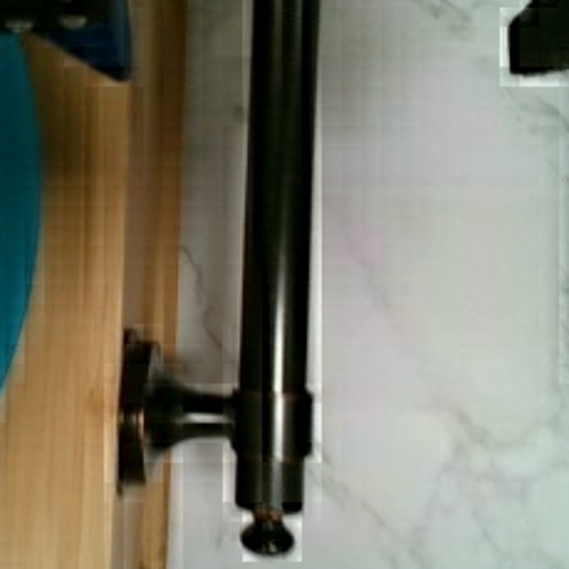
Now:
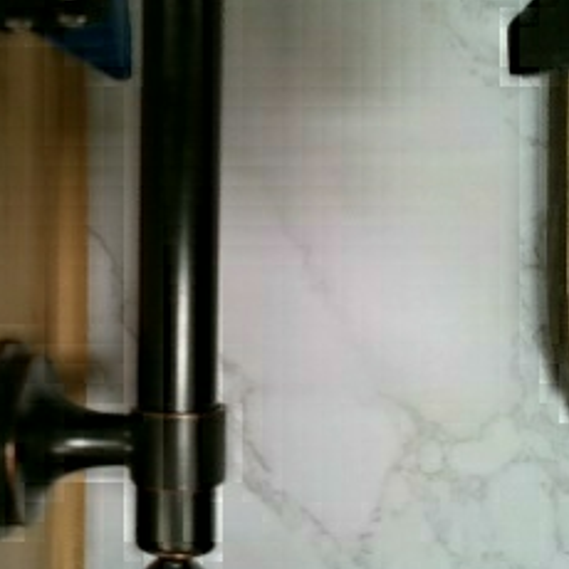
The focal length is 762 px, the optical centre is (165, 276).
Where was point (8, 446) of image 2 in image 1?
[140, 414]
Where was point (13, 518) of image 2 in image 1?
[141, 475]
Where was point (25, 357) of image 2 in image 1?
[148, 344]
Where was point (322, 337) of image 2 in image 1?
[383, 350]
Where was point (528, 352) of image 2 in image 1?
[567, 369]
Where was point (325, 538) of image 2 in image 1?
[382, 530]
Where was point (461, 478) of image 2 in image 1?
[506, 479]
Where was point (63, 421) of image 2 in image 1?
[178, 398]
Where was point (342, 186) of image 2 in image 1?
[402, 218]
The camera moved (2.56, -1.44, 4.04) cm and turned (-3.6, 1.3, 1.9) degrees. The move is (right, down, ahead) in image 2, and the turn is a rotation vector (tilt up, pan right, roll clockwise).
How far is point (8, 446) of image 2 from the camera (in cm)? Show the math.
Same point in image 1: (140, 414)
Lens distortion: small
With the camera's turn undone = (140, 414) rotated by (3.6, -1.3, -1.9) degrees = (127, 366)
Parallax in x = 127 - 8 = 119 px
Pixels from centre = 127 - 165 = -38 px
Depth = (focal length × move right - pixels from centre × move ahead) / parallax = (762 × 2.56 - (-38) × 4.04) / 119 = (1950.72 - (-153.52)) / 119 = 2104.24 / 119 = 17.7 cm
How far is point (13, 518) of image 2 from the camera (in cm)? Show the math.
Same point in image 1: (141, 475)
Lens distortion: small
With the camera's turn undone = (141, 475) rotated by (3.6, -1.3, -1.9) degrees = (130, 426)
Parallax in x = 130 - 13 = 117 px
Pixels from centre = 130 - 165 = -35 px
Depth = (focal length × move right - pixels from centre × move ahead) / parallax = (762 × 2.56 - (-35) × 4.04) / 117 = (1950.72 - (-141.4)) / 117 = 2092.12 / 117 = 17.9 cm
